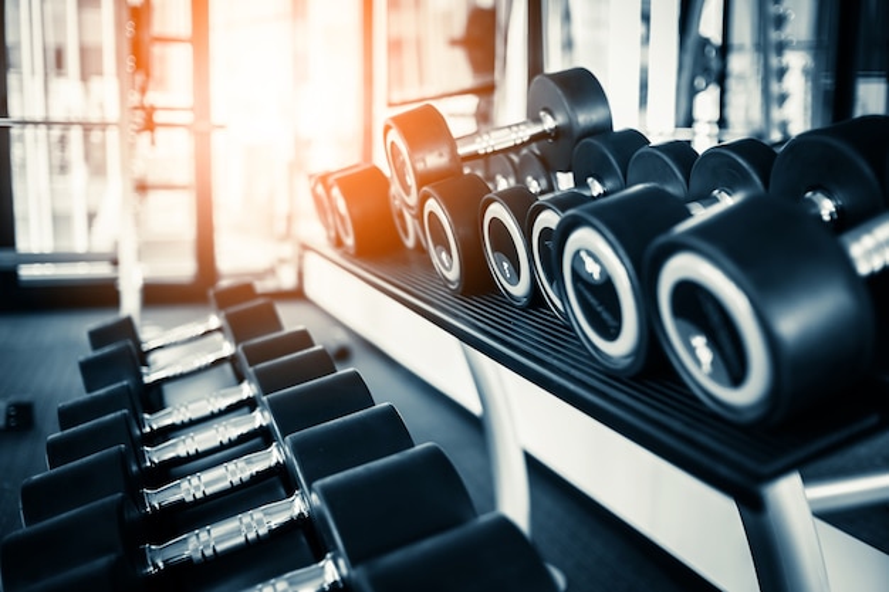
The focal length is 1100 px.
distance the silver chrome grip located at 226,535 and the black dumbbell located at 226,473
11.2 centimeters
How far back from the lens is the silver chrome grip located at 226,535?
86.6 centimeters
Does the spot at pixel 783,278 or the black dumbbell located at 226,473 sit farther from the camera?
the black dumbbell located at 226,473
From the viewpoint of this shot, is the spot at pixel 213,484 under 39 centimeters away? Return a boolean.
false
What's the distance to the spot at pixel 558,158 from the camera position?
110.7 centimeters
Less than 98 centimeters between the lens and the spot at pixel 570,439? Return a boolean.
false
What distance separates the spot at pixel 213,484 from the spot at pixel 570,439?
57.1 centimeters
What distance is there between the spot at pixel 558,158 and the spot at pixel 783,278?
50.2 centimeters
